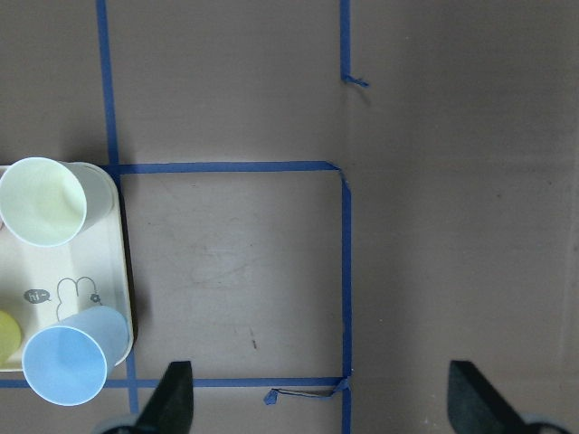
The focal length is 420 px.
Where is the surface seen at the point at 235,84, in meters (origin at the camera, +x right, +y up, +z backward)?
(-0.057, 0.136, -0.424)

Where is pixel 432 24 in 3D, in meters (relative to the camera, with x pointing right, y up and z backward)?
(0.139, 0.192, -0.414)

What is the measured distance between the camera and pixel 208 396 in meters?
0.475

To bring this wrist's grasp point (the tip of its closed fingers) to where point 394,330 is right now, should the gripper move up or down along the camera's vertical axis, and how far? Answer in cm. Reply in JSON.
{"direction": "down", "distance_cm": 6.5}

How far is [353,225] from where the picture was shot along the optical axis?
44.4 cm

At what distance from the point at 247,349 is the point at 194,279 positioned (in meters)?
0.097

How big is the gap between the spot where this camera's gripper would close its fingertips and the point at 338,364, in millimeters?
328

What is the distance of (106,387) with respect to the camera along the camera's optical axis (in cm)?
47.6

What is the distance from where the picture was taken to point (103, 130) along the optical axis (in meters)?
0.432

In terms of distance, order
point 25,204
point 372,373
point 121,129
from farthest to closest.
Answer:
point 372,373 > point 121,129 > point 25,204

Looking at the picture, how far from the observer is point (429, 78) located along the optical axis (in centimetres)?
42.1

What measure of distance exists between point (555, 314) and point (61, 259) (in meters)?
0.542

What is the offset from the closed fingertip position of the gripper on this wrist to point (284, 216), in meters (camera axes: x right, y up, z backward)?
(-0.020, 0.060, -0.283)

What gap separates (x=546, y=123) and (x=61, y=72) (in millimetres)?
495

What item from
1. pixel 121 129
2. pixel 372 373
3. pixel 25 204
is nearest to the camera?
pixel 25 204

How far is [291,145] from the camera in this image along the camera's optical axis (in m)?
0.432

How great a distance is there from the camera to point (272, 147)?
1.419 feet

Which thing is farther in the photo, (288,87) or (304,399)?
(304,399)

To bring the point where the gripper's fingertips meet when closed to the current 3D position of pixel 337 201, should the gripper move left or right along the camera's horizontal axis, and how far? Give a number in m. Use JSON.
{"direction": "right", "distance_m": 0.036}

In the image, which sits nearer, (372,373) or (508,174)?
(508,174)

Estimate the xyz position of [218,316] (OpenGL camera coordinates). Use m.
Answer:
(-0.080, -0.107, -0.461)

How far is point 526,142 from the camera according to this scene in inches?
16.95

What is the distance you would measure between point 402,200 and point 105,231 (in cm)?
31.6

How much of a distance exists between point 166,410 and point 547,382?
1.632 feet

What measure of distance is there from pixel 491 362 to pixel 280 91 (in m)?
0.374

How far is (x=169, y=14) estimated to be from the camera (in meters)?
0.414

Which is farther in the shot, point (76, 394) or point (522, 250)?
point (522, 250)
